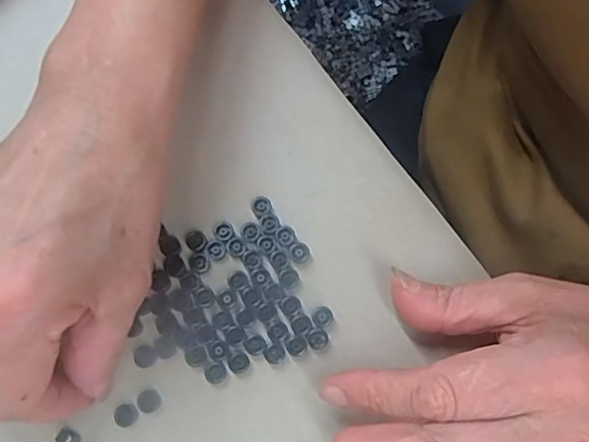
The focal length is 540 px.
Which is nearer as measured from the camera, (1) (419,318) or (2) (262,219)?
(1) (419,318)

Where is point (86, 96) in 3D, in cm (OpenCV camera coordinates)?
(-7.4, -4.4, 19.4)

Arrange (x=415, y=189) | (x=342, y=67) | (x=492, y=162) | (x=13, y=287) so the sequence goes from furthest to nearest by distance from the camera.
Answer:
(x=342, y=67) > (x=492, y=162) > (x=415, y=189) > (x=13, y=287)

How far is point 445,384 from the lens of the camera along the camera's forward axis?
0.600ft

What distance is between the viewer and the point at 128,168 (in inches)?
7.48

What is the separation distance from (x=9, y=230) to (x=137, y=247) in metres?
0.042

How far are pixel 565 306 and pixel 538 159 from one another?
0.099 meters

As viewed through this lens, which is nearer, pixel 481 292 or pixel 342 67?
pixel 481 292

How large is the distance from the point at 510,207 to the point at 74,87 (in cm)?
21.4

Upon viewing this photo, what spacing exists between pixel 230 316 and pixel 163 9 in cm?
12.7

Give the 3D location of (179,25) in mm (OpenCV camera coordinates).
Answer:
(-44, -75, 210)

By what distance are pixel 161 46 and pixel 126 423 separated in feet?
0.501

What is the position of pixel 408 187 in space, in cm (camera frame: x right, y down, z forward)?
(5.5, -1.6, 26.3)

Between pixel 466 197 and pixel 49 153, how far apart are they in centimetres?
20.9

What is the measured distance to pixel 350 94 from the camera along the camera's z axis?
3.367ft

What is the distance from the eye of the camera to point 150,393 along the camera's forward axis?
0.755ft

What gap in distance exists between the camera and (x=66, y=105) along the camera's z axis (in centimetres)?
19.3

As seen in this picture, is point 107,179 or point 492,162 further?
point 492,162

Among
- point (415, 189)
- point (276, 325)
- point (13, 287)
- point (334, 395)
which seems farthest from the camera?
point (415, 189)

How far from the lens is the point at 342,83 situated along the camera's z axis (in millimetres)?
1028

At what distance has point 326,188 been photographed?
257 mm

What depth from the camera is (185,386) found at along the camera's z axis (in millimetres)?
233

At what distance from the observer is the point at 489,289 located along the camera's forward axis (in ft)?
0.716
